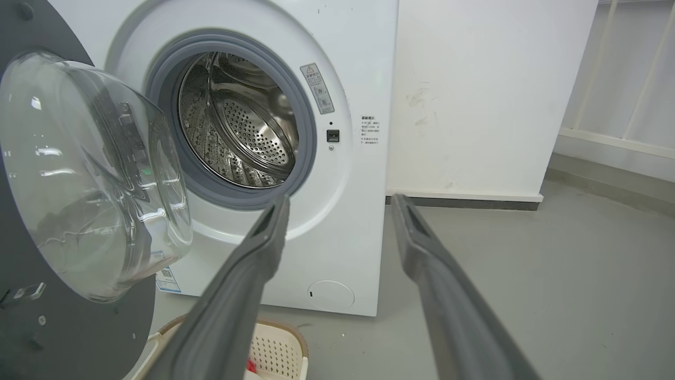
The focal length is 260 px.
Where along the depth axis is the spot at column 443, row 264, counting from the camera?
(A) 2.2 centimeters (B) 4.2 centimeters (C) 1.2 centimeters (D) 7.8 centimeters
D
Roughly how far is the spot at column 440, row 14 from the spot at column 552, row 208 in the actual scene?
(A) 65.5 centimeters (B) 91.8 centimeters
B
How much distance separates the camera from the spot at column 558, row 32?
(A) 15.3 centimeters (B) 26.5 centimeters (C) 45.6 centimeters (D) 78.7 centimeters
D
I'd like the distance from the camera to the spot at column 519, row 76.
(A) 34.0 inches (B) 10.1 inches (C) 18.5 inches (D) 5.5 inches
A
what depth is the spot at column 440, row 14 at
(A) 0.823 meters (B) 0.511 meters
A
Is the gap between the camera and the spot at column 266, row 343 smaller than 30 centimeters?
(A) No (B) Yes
A
